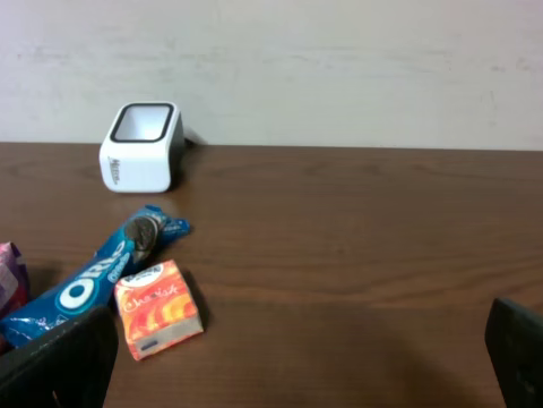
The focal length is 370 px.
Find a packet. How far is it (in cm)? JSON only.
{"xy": [148, 230], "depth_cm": 35.5}
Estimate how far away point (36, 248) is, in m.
0.381
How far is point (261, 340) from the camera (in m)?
0.284
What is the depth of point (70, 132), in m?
0.613
